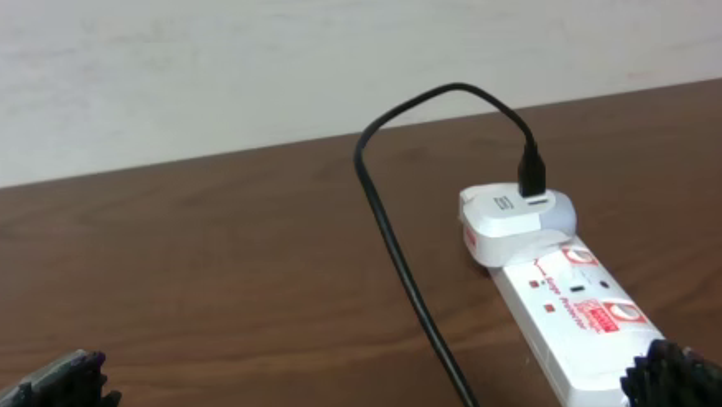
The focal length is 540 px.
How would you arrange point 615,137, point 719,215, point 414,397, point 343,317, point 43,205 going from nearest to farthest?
point 414,397 → point 343,317 → point 719,215 → point 615,137 → point 43,205

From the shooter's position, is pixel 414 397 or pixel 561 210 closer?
pixel 414 397

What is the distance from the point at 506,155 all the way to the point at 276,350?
30.2cm

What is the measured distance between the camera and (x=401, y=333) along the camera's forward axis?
337 millimetres

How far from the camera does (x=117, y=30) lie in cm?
54.3

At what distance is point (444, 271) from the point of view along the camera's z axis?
385 mm

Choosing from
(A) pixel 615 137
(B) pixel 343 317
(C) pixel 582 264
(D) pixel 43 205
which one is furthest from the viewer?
(D) pixel 43 205

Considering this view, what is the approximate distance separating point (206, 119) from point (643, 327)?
1.578ft

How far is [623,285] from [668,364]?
0.951 feet

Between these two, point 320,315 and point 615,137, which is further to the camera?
point 615,137

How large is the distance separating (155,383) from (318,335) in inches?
4.13

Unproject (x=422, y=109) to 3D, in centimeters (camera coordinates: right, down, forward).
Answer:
(7.2, -10.9, 62.5)

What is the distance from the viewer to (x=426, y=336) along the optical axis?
33.2 cm

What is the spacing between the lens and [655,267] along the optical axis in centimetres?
36.0

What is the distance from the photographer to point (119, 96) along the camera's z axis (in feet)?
1.890

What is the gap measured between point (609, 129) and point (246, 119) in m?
0.388

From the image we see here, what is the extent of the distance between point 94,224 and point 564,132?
18.88 inches

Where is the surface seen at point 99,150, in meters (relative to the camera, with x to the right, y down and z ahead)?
(-0.298, -0.060, 0.604)

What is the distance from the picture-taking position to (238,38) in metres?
0.562

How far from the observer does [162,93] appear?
0.581 m

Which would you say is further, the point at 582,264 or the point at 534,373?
the point at 582,264

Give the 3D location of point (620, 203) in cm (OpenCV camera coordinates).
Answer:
(20.9, 0.0, 43.0)

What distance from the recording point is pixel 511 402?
28.2 cm
